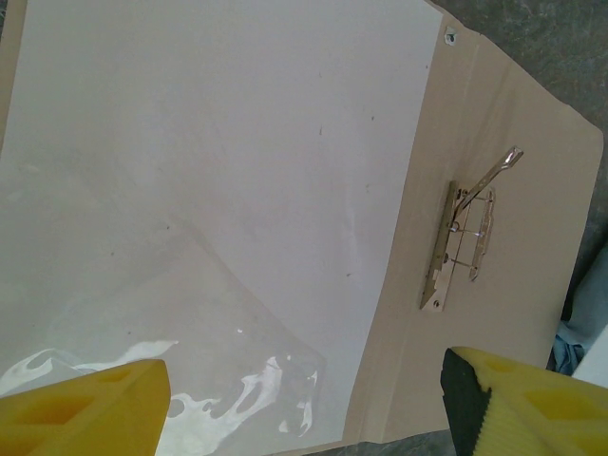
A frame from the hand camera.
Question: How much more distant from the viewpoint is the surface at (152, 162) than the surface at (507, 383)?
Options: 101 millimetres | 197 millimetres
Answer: 101 millimetres

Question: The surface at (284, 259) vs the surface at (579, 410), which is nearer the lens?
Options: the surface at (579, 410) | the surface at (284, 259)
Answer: the surface at (579, 410)

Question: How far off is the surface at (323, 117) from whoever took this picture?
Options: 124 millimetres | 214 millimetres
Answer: 214 millimetres

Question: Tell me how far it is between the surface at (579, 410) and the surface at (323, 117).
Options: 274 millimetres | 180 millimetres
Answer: 180 millimetres

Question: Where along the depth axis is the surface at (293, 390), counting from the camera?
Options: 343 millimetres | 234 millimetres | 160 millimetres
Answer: 234 millimetres

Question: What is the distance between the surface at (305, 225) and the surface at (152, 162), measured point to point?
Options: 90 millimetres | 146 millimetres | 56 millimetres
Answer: 90 millimetres

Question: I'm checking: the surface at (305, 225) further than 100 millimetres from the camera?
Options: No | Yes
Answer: Yes

